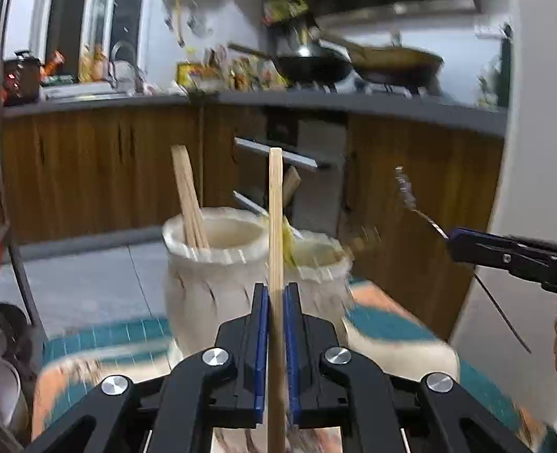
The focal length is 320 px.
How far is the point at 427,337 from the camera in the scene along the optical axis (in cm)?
35.2

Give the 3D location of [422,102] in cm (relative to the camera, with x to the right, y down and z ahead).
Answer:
(26.8, -22.6, 52.3)

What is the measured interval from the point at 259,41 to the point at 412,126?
1674mm

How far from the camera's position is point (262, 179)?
113.6cm

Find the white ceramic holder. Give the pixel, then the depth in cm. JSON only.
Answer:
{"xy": [213, 287], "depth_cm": 21.3}

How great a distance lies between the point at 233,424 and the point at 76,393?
10.24 inches

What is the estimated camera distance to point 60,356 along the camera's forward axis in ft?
0.849

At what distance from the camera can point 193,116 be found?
1553 millimetres

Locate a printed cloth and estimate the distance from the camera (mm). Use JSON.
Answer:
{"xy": [398, 355], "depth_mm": 325}

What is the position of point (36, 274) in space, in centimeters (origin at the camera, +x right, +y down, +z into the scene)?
(-116.9, 24.2, 123.3)

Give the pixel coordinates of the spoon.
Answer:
(404, 187)

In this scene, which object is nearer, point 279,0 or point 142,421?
point 142,421

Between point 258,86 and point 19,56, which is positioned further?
point 258,86

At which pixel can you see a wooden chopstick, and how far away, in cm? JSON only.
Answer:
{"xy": [276, 208], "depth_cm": 15.9}

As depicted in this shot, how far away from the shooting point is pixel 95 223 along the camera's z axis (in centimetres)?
146.6

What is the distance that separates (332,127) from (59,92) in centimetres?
172.3

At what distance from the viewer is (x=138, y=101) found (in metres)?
1.361

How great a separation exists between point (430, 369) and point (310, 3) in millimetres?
1639

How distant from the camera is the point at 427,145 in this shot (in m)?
0.563

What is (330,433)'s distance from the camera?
9.14 inches

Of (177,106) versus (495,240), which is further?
(177,106)
